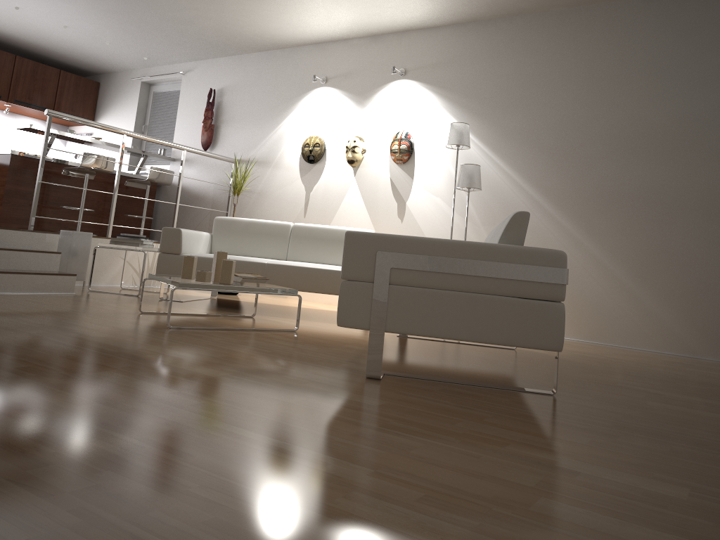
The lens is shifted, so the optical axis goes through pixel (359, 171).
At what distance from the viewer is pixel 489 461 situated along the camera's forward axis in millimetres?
1518

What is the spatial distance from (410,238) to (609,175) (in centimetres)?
303

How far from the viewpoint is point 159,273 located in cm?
484

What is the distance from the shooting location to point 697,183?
459cm

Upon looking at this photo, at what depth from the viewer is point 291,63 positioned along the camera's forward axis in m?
7.03

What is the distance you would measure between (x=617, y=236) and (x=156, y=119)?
20.1 ft

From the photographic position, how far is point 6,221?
20.6 ft

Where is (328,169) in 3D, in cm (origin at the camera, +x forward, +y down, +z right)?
(648, -2, -33)

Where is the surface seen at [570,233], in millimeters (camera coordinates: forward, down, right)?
(5026, 503, 1719)

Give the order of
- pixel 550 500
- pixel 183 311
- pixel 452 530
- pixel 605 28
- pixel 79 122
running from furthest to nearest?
pixel 79 122
pixel 605 28
pixel 183 311
pixel 550 500
pixel 452 530

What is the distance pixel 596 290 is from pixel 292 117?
3656 mm

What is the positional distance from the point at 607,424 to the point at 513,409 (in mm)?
302

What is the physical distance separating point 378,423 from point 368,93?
15.9ft

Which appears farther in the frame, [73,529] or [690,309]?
[690,309]

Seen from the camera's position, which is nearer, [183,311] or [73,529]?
[73,529]

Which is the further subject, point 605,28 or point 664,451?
point 605,28

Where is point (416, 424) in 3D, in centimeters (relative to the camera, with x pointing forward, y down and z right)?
(181, 74, 17)

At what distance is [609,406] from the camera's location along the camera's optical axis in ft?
7.70

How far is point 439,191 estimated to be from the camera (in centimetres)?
573

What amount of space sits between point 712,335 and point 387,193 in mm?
2949

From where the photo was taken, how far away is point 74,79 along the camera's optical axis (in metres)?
8.70

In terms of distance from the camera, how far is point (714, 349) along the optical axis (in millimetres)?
4351

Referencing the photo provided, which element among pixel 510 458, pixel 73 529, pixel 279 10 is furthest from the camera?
pixel 279 10
